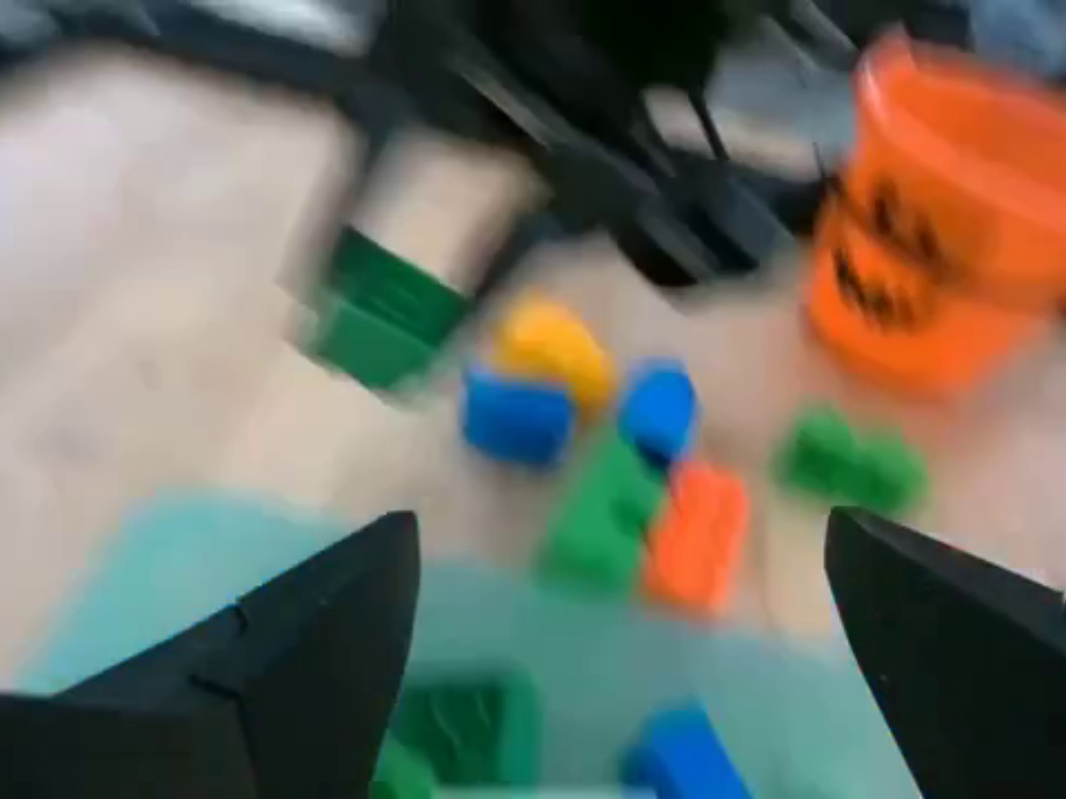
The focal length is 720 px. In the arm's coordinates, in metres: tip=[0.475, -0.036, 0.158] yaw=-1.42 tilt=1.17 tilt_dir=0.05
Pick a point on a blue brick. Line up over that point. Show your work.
Blue brick: pixel (518, 411)
Where the gripper would land: below the picture
Offset right in the picture: about 0.001 m
Offset up in the picture: about 0.149 m
Picture right, in the arm's axes = (cos(yaw), sin(yaw)) = (cos(-1.42), sin(-1.42)) = (0.150, -0.989)
Picture up, in the arm's axes = (-sin(yaw), cos(yaw)) = (0.989, 0.150)
Move = offset right * picture right + offset up * picture up = 0.001 * (0.150, -0.989) + 0.149 * (0.989, 0.150) = (0.148, 0.021) m
Target = tip + move = (0.475, -0.036) + (0.148, 0.021) = (0.623, -0.015) m
Length of the move = sqrt(0.148^2 + 0.021^2) = 0.149 m
Lined up before the move (within 0.02 m)? 0.149 >= 0.02, so no
